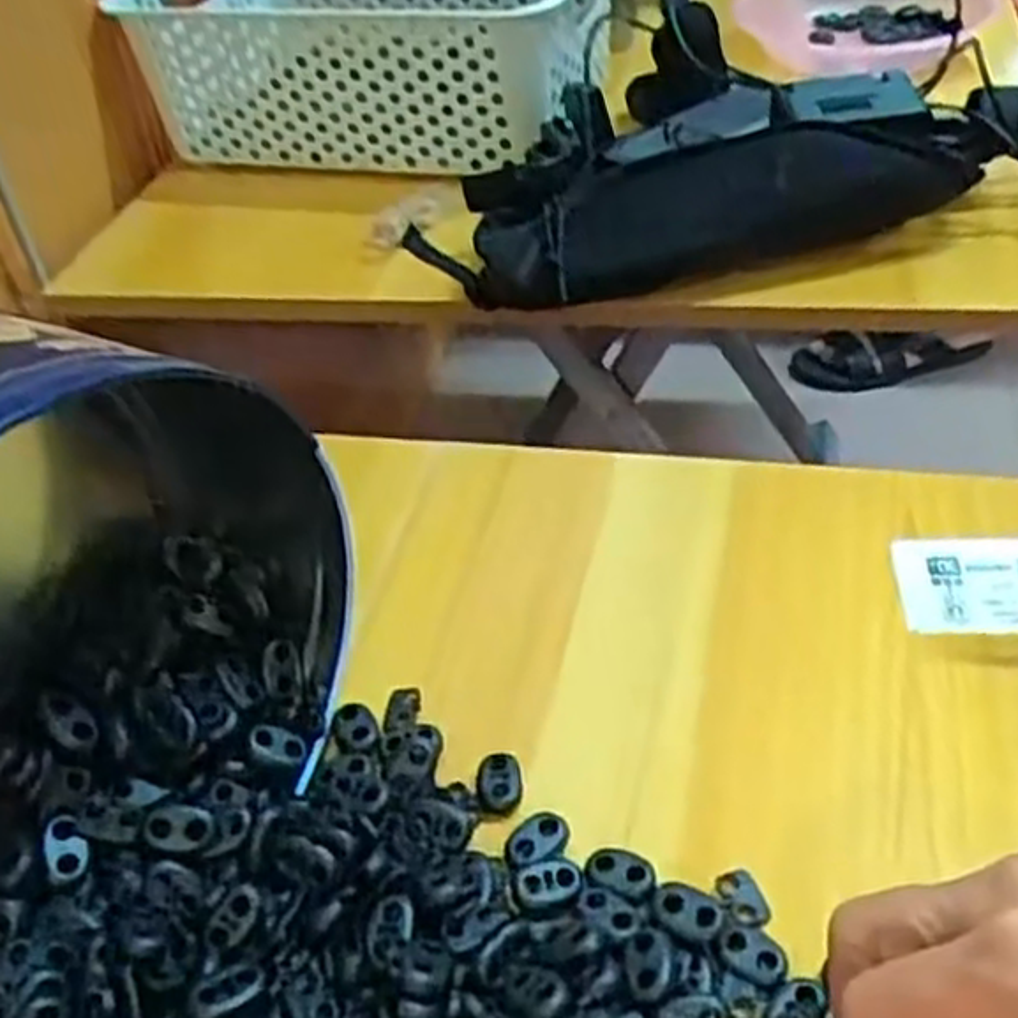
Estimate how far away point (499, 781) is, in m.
0.390
